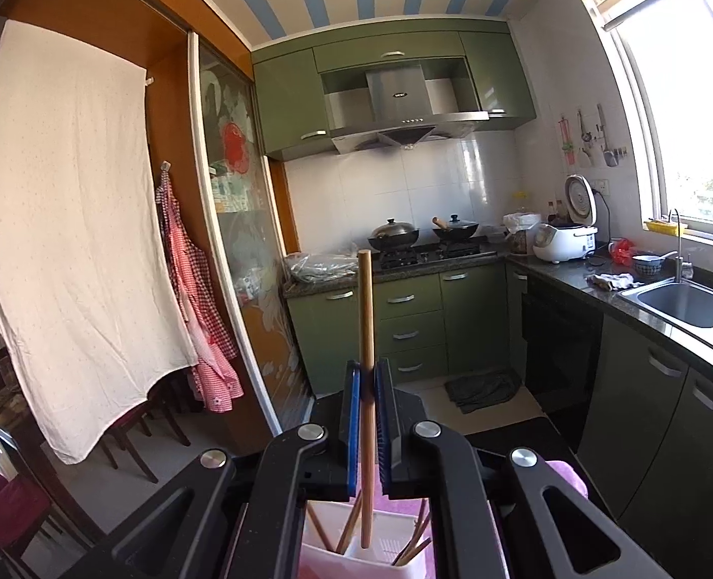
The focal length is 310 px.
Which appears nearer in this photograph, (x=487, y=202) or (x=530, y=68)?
(x=530, y=68)

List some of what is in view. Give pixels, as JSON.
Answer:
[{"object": "single long chopstick", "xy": [366, 347]}]

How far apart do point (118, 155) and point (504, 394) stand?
7.486ft

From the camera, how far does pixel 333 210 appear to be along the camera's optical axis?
2149 millimetres

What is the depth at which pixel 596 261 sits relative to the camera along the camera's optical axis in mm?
1115

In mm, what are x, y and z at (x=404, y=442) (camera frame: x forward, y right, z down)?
(79, 13, 43)

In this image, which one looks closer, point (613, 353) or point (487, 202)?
point (613, 353)

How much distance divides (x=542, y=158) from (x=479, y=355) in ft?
4.527

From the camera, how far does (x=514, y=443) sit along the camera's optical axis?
1.220 m

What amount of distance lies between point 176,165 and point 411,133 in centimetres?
134.7

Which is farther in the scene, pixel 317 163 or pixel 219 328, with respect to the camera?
pixel 317 163

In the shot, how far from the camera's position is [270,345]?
1.478 metres

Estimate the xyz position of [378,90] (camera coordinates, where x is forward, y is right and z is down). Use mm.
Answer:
(1647, 134, -1241)

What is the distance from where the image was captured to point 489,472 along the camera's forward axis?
6.6 cm

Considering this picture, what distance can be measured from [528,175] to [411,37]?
125.4 centimetres

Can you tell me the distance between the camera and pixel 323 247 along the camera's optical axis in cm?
220.8

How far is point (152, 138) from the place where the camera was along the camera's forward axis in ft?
3.489

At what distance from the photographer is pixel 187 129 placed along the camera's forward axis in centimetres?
103.0
